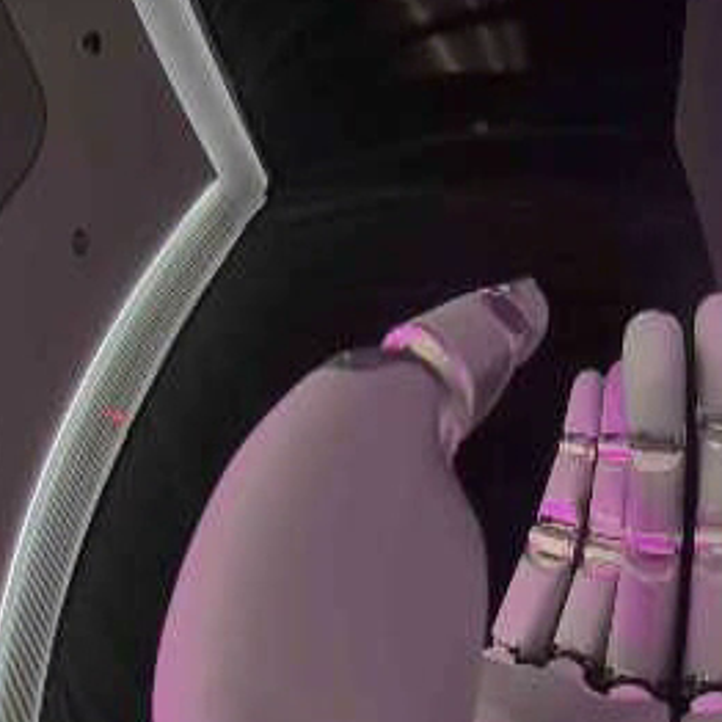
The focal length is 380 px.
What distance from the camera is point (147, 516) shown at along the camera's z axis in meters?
0.87

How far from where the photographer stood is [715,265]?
33.0cm

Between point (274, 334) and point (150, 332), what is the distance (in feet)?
1.90

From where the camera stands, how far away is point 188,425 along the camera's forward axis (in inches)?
37.53

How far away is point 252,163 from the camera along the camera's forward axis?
1535 millimetres

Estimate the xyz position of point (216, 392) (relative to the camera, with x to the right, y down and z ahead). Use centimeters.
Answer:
(-37.8, 5.5, 95.9)

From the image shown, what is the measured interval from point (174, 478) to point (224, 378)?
0.767ft

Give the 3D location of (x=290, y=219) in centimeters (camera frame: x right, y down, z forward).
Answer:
(-25.3, -39.3, 129.6)

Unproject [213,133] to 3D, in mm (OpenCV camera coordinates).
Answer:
(-653, -769, 1492)

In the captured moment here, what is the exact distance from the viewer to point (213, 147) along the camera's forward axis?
148.1 centimetres

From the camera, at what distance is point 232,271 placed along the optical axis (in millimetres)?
1299

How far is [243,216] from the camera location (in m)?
1.47

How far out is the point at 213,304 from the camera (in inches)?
48.75

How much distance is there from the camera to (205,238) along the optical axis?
138.2 centimetres
